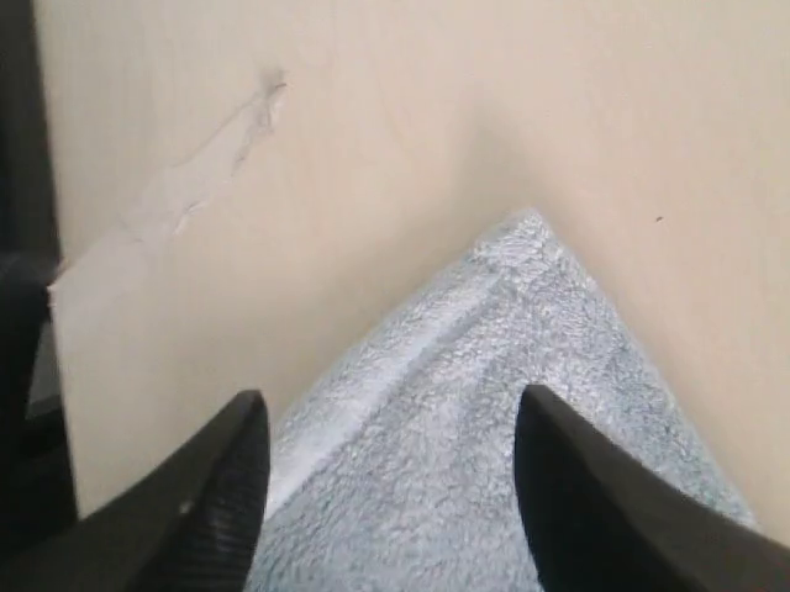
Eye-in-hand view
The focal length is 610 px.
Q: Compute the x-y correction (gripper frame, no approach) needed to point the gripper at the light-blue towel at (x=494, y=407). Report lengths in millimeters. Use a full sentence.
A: Move the gripper 31 millimeters to the right and 29 millimeters down.
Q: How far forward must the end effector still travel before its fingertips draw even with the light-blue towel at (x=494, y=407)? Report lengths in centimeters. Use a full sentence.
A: Along the tool axis, the light-blue towel at (x=494, y=407) sits beyond the tool tip by 5.4 centimeters.
